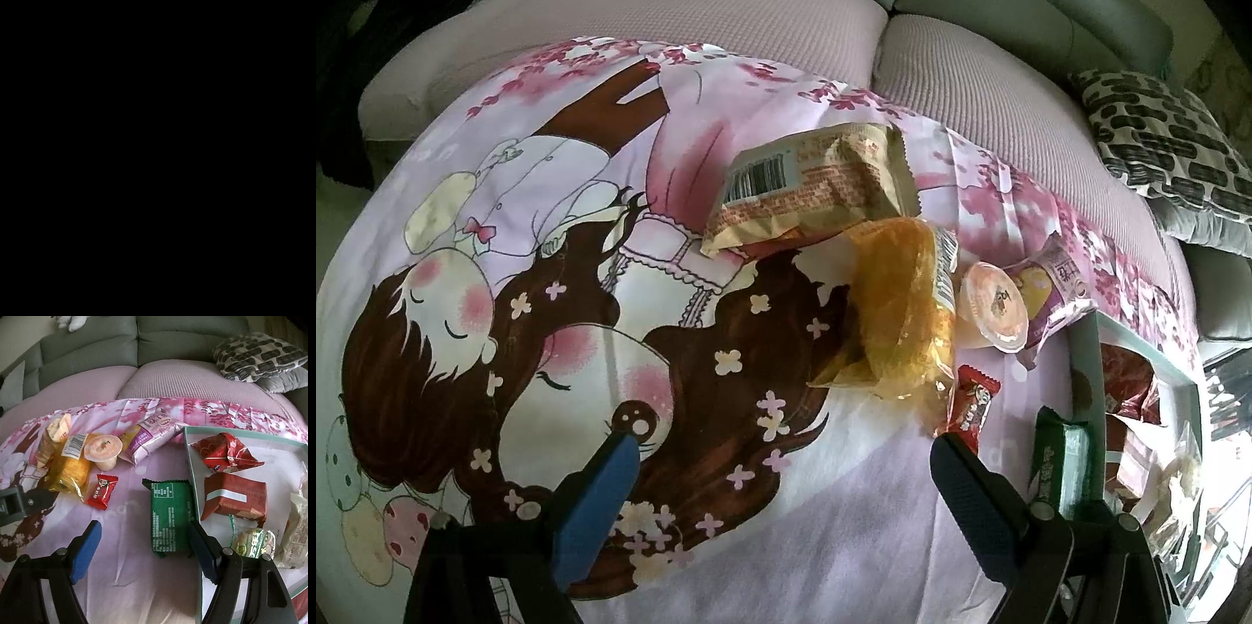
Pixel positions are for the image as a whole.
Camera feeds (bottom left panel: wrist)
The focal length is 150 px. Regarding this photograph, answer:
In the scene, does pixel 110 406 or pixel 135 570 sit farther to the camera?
pixel 110 406

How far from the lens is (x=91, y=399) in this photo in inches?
15.50

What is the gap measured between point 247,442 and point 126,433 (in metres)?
0.190

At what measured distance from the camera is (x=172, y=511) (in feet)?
0.419

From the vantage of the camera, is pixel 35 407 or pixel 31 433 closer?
pixel 31 433

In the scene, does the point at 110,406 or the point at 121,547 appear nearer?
the point at 121,547

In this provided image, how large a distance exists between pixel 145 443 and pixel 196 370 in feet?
1.553

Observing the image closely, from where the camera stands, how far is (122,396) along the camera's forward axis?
0.392 metres

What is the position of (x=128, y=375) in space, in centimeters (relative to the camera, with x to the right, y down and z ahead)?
(-11.6, -48.0, 60.9)

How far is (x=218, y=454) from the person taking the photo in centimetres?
14.2

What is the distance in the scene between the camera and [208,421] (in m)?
0.243

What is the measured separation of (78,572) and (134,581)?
0.252ft

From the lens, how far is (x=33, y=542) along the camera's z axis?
0.415 feet

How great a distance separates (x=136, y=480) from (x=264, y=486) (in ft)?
0.508

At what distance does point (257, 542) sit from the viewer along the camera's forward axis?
0.322ft

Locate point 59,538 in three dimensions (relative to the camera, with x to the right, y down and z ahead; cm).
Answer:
(-11.3, 8.1, 13.2)

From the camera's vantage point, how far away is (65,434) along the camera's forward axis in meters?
0.183

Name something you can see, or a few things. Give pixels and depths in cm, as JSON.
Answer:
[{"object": "teal-edged white tray", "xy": [191, 467], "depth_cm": 14.9}, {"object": "red block", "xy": [236, 498], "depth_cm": 12.6}, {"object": "red crinkled bag", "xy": [226, 453], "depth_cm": 13.9}, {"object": "green snack packet", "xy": [169, 517], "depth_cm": 12.4}]
